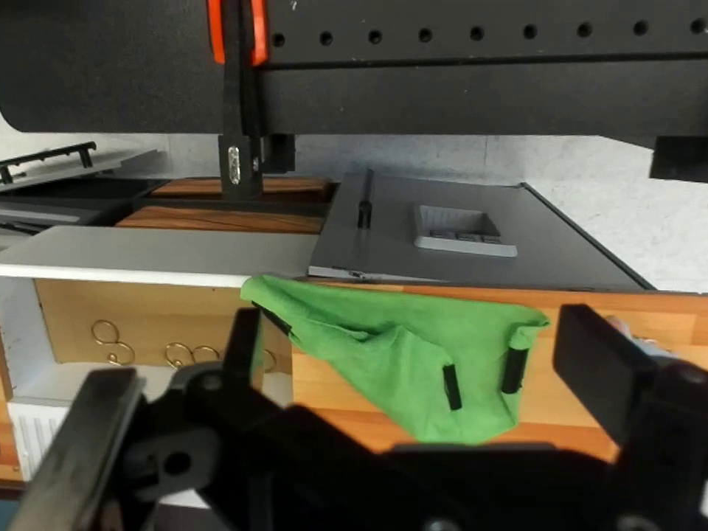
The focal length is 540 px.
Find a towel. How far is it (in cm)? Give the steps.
Location: (383, 339)
Edges: (383, 411), (397, 292)
Apparent span = √((397 - 383)² + (411 - 292)²) = 120 px
True span ≈ 11.0 cm
Depth = focal length × true span / apparent span = 540 × 11.0 / 120 = 49.5 cm
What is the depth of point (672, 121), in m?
0.27
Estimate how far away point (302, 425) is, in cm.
9.2
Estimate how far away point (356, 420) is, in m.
0.54
